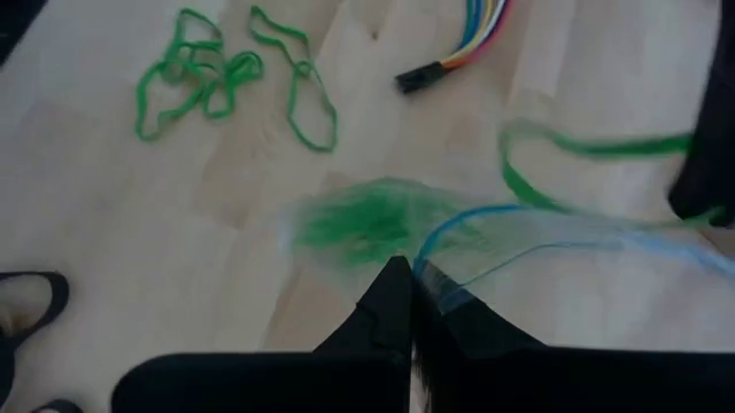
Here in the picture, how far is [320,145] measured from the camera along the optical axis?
0.911 ft

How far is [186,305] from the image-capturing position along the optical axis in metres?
0.246

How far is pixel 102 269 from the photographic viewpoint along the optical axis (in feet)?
0.792

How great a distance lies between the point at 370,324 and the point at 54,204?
27.4cm

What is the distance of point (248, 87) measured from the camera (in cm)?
27.6

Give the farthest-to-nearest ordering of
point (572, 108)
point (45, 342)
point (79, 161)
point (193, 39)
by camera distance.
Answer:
point (572, 108)
point (193, 39)
point (79, 161)
point (45, 342)

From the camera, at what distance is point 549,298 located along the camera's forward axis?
28.7 cm

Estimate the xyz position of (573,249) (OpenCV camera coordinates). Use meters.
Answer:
(0.162, 0.033, 0.297)

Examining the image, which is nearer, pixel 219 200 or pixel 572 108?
pixel 219 200

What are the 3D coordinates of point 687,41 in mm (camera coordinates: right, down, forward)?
(298, -157, 349)

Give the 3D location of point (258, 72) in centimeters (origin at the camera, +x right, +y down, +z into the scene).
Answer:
(-8.4, -10.2, 27.9)

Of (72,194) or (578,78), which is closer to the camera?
(72,194)

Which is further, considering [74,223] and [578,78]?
[578,78]

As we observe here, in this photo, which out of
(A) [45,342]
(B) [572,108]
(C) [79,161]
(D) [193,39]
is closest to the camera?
(A) [45,342]

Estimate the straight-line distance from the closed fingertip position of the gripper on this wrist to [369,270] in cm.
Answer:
15.6

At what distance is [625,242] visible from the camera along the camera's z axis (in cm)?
30.6

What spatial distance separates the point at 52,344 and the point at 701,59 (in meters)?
0.569

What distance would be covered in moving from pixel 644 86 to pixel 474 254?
0.760ft

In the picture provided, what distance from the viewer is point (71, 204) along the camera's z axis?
0.245 metres

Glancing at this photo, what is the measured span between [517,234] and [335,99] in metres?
0.174

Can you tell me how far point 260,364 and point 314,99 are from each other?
268 millimetres

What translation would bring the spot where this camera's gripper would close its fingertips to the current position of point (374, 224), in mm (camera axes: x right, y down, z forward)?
(-8, -7, 156)

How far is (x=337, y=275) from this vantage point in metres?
0.263

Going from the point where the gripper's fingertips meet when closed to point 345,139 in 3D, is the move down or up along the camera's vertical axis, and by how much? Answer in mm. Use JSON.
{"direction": "up", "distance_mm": 71}

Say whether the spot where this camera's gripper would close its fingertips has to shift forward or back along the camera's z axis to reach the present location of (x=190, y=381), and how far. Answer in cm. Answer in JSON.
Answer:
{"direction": "back", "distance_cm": 7.3}

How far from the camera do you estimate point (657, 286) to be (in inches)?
11.96

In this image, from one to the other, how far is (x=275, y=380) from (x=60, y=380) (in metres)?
0.278
